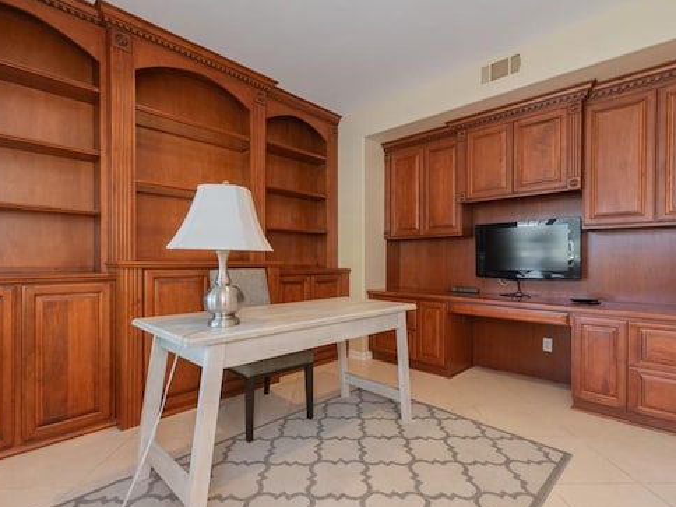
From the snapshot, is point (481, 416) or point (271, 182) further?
point (271, 182)

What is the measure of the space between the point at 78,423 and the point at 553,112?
3.98 meters

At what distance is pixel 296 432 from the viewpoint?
7.25 ft

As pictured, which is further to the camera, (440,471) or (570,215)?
(570,215)

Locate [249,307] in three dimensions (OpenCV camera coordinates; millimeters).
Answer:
(-565, 353, 2281)

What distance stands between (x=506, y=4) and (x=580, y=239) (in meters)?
1.77

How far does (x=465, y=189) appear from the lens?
3.35m

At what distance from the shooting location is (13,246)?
2.23 meters

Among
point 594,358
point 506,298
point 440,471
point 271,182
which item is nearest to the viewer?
point 440,471

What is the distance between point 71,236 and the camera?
7.96ft

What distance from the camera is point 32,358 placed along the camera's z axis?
203 centimetres

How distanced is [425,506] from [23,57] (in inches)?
134

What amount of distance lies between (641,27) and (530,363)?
8.52 ft

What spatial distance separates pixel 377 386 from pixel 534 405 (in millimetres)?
1179

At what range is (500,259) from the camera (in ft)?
10.5

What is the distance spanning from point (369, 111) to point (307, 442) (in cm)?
312

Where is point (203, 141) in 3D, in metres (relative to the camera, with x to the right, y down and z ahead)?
(-1.14, -0.95, 3.08)

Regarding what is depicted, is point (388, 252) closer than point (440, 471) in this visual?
No

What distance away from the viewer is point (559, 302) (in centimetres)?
273

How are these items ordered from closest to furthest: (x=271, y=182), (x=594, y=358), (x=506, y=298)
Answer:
(x=594, y=358) < (x=506, y=298) < (x=271, y=182)

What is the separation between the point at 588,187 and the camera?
271 centimetres

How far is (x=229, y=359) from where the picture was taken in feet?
4.72

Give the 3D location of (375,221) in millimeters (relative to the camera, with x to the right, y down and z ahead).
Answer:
(411, -344, 3919)
